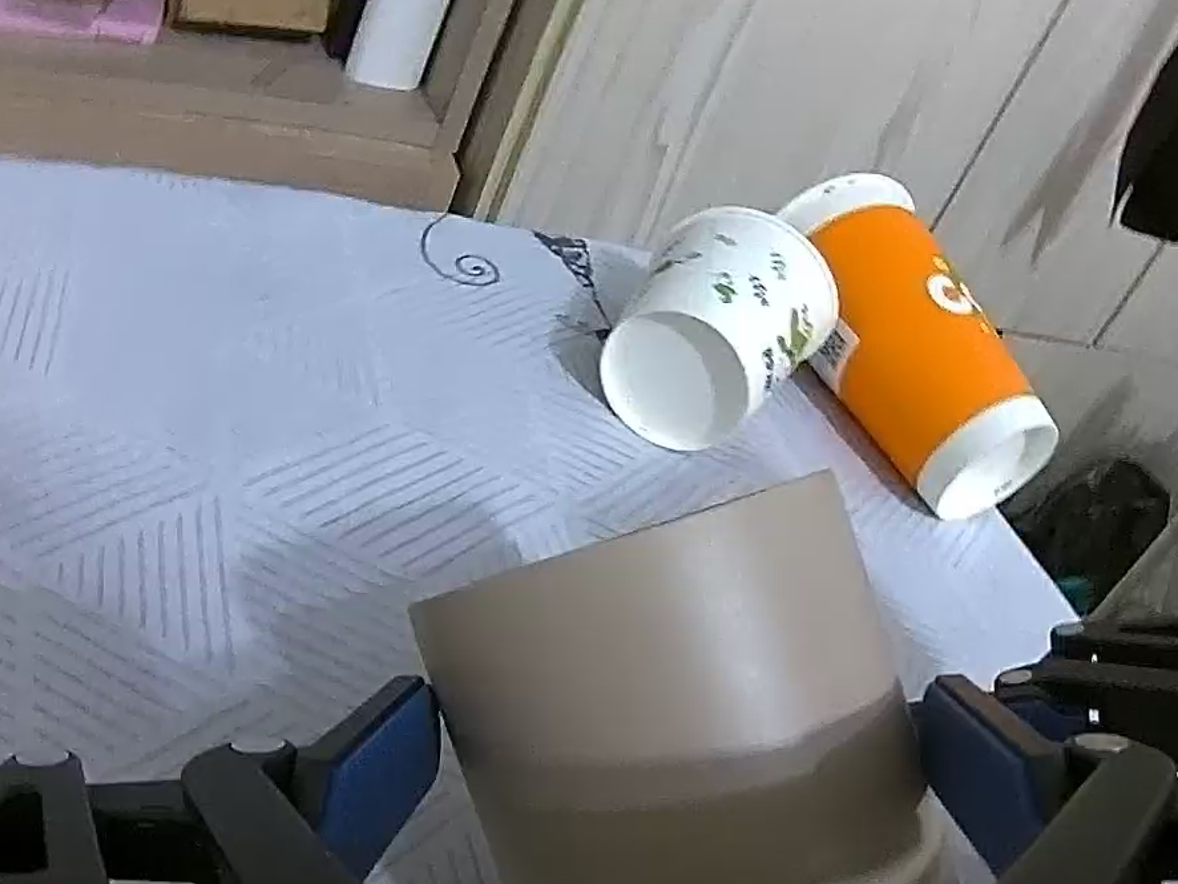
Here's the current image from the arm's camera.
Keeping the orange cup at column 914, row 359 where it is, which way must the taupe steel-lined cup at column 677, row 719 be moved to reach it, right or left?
right
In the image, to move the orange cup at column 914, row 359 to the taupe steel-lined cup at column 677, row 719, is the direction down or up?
down
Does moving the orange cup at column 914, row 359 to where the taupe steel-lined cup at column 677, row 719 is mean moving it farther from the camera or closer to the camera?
closer
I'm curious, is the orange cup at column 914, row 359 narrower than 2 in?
No
